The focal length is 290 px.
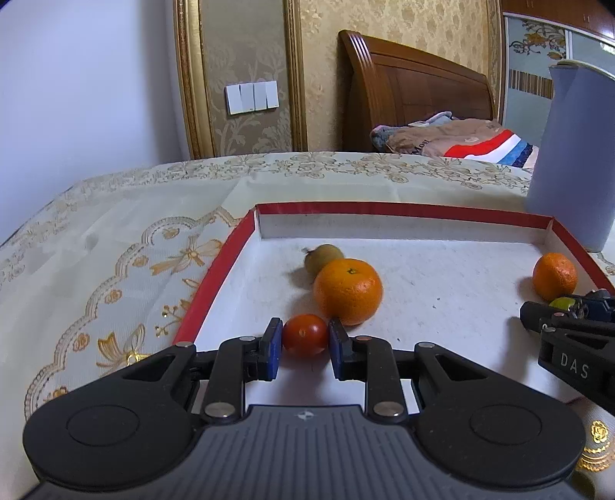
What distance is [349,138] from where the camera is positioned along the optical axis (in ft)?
3.68

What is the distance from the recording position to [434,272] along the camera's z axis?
0.22m

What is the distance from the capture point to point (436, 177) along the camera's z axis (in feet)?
1.35

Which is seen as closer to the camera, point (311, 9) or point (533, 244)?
point (533, 244)

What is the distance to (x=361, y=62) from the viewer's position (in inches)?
36.41

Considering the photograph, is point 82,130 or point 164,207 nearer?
point 164,207

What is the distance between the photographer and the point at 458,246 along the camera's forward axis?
0.811ft

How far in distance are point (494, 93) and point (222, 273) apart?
314.5cm

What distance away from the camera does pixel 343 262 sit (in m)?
0.18

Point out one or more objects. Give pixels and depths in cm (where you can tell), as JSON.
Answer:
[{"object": "red-rimmed white tray", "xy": [400, 210], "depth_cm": 25.0}, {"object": "small yellow-green fruit", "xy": [325, 256]}, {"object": "red tomato", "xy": [306, 334], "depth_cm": 13.8}, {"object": "wooden headboard", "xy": [415, 89], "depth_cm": 117.2}]

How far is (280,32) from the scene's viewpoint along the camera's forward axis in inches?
28.68

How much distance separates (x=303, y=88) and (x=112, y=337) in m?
0.96

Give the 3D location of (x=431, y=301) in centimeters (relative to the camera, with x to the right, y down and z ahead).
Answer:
(9.3, 3.4, 19.6)

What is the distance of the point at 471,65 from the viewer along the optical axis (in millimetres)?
1657

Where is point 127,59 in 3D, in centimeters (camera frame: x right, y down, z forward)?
(-50.6, -55.9, 56.0)

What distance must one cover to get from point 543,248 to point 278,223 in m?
0.29

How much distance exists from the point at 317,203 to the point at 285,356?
14.1 cm

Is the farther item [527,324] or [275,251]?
[275,251]
